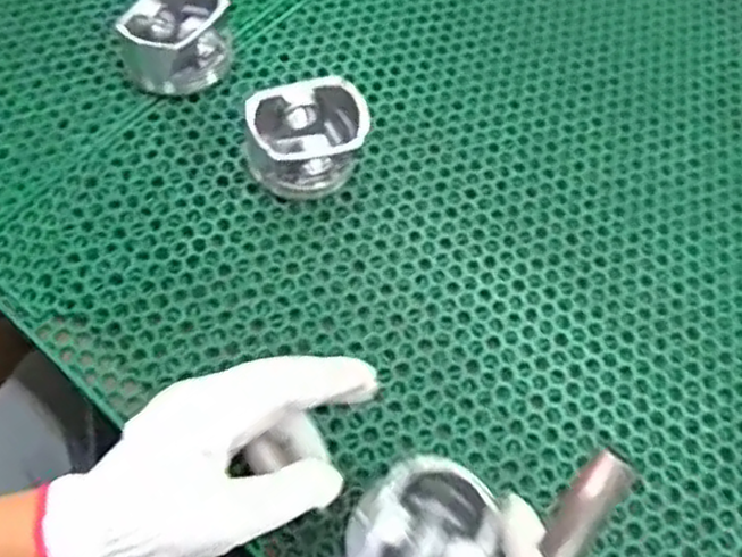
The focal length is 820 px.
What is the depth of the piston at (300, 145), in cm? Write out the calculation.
Edge pixels: (244, 125), (372, 125)
Actual size ≈ 8.4 cm
Apparent size = 372 − 244 = 128 px
Distance from the camera = focal length × actual size ÷ apparent size = 820 × 8.4 ÷ 128 = 53.8 cm
